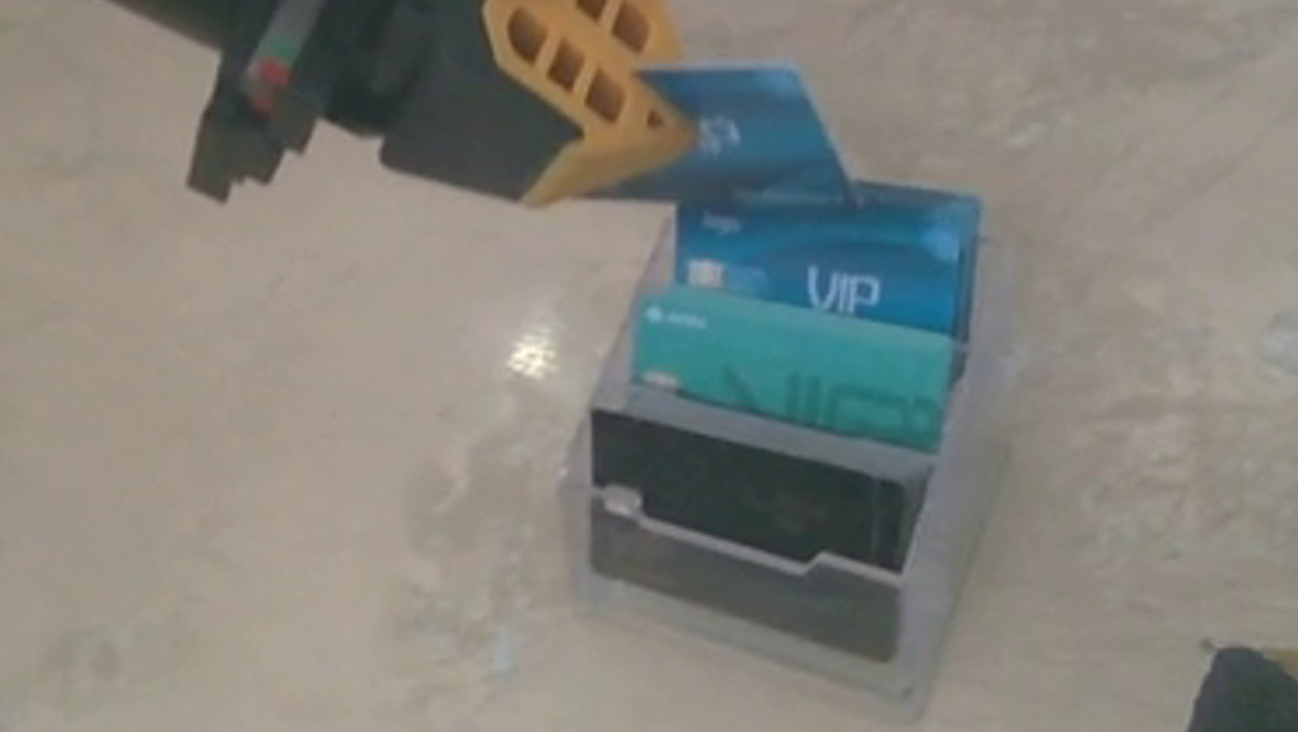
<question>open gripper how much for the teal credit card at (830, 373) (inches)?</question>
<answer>The teal credit card at (830, 373): about 1.2 in.</answer>
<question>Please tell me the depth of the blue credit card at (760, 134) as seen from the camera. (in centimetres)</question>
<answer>Close to 32.8 cm.</answer>
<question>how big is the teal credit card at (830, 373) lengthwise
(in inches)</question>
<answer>around 3.5 in</answer>
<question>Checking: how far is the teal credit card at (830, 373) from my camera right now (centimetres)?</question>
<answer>It's 38.3 cm away.</answer>
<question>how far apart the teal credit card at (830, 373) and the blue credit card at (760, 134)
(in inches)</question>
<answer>Somewhere around 3.5 in.</answer>
